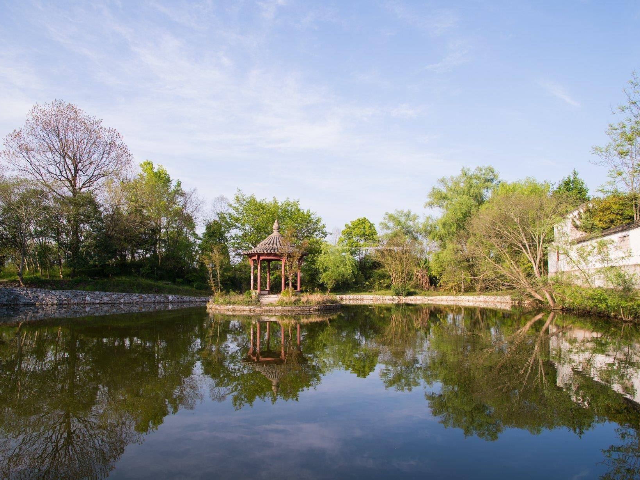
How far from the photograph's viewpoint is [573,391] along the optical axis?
244 inches

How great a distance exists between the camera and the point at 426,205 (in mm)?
33194

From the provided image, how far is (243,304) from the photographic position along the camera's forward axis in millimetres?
20847

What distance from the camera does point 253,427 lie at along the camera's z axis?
16.0ft

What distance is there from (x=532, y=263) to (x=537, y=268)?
0.49 metres

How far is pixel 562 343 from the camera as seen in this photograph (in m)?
10.4

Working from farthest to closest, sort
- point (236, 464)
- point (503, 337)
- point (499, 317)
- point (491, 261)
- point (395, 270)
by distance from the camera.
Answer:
point (395, 270)
point (491, 261)
point (499, 317)
point (503, 337)
point (236, 464)

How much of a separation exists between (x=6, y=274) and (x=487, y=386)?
2851 cm

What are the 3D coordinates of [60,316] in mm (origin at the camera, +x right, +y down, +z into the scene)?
(-11031, 3257, 17127)

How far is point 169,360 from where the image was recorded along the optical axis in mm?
8364

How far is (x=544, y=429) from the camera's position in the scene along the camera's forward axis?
192 inches

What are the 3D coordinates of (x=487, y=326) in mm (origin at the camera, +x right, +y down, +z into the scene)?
(5797, 2985, 14088)

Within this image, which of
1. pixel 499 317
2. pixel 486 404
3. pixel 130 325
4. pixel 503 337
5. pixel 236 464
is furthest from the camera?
pixel 499 317

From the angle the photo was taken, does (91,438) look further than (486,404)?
No

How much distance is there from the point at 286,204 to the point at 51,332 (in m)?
24.6

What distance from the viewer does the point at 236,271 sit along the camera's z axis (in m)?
33.3

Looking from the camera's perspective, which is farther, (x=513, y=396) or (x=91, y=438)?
(x=513, y=396)

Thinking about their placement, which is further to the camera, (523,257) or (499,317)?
(523,257)

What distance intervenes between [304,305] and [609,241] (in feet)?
44.0

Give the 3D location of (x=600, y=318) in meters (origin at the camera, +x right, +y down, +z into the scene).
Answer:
(10.88, 3.06, 15.86)

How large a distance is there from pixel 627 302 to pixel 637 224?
3.52 m

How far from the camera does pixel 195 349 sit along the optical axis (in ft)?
31.5

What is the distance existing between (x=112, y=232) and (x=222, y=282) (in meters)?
8.93
